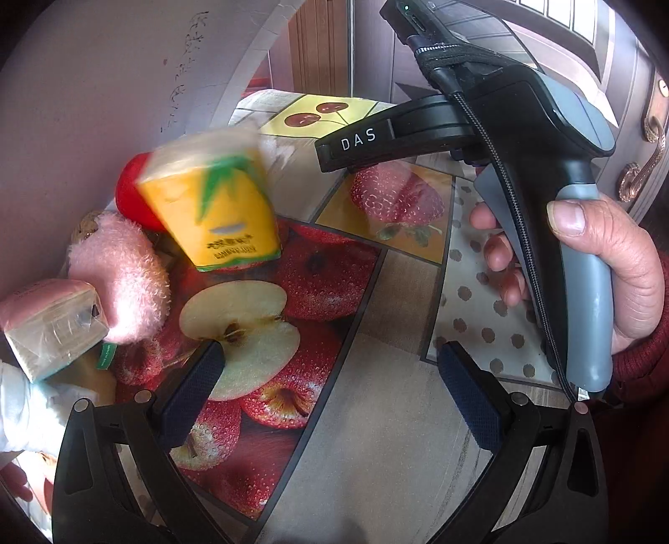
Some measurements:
What depth does the camera see the spot at (x=268, y=239) at, in mm? Return JSON.
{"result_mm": 128}
Is distance camera to the spot at (x=535, y=367) smaller than 70mm? Return JSON.
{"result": false}
I need the actual distance from the spot at (x=268, y=239) to the spot at (x=379, y=106), not the on-screen one. I need it in mm. Return JSON.
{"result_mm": 241}
What is the depth value of the spot at (x=379, y=106), in mm? Return JSON.
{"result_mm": 258}
i need the depth for the spot at (x=368, y=180)
I need it in mm. Return JSON.
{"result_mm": 181}
